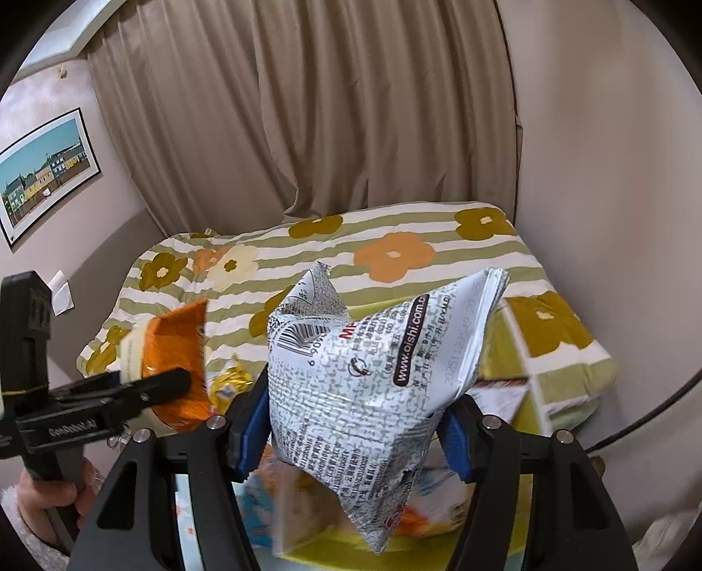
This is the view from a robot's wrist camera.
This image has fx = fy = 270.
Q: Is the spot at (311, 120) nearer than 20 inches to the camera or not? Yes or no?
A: no
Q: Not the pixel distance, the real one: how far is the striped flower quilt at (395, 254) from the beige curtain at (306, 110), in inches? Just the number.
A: 32.9
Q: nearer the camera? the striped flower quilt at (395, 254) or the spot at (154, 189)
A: striped flower quilt at (395, 254)
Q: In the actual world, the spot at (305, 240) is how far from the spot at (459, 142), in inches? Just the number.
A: 36.5
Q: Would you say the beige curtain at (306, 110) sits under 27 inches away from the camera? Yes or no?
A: no
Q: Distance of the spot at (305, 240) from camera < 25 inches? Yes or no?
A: no
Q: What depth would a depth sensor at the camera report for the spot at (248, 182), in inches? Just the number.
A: 54.3
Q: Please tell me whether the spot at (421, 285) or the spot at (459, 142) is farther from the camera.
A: spot at (459, 142)
